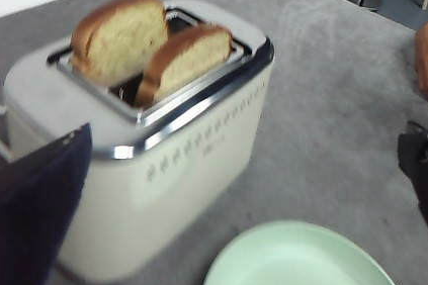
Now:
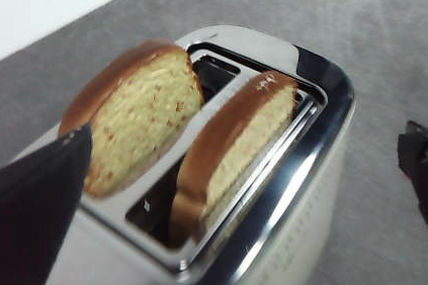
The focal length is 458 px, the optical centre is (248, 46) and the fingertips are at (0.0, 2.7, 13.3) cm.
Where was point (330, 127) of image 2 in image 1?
[251, 69]
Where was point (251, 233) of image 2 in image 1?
[184, 111]
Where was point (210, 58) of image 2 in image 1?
[180, 19]
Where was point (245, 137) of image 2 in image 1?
[190, 54]
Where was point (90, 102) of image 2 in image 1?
[96, 19]
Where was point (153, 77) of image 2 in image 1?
[138, 14]
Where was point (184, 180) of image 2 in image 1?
[147, 72]
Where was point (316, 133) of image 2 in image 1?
[240, 71]
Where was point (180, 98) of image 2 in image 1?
[153, 36]
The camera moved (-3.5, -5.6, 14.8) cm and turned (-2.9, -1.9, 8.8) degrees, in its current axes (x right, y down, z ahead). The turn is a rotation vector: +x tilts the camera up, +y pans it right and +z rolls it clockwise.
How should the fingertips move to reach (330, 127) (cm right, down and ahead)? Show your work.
In image 1: (251, 69)
Lens distortion: small
With the camera's turn undone = (251, 69) rotated by (2.9, 1.9, -8.8) degrees = (268, 44)
Disparity in y = 44 − 127 = -83 px
Pixels from centre = 44 − 46 = -2 px
Depth = (focal length × move down − pixels from centre × move ahead) / disparity = (458 × (-5.6) − (-2) × 14.8) / (-83) = (-2564.8 − (-29.6)) / (-83) = -2535.2 / (-83) = 30.5 cm
Right of the camera = (x − centre x) × depth / focal length = (330 − 248) × 30.5 / 458 = 5.5 cm
Down from the camera = (y − centre y) × depth / focal length = (127 − 46) × 30.5 / 458 = 5.4 cm
From the fingertips = (right, down, depth) − fingertips = (5.5, 5.4, 30.5) − (0.0, 2.7, 13.3) = (5.5, 2.7, 17.2) cm
Between the fingers? no
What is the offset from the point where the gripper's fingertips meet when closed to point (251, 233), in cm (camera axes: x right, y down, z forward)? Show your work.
In image 1: (184, 111)
Lens distortion: small
With the camera's turn undone = (184, 111) rotated by (2.9, 1.9, -8.8) degrees = (209, 95)
Disparity in y = 95 − 233 = -138 px
Pixels from centre = 95 − 46 = 49 px
Depth = (focal length × move down − pixels from centre × move ahead) / disparity = (458 × (-5.6) − 49 × 14.8) / (-138) = (-2564.8 − 725.2) / (-138) = -3290 / (-138) = 23.8 cm
Right of the camera = (x − centre x) × depth / focal length = (251 − 248) × 23.8 / 458 = 0.2 cm
Down from the camera = (y − centre y) × depth / focal length = (233 − 46) × 23.8 / 458 = 9.7 cm
From the fingertips = (right, down, depth) − fingertips = (0.2, 9.7, 23.8) − (0.0, 2.7, 13.3) = (0.2, 7.0, 10.5) cm
Between the fingers? no
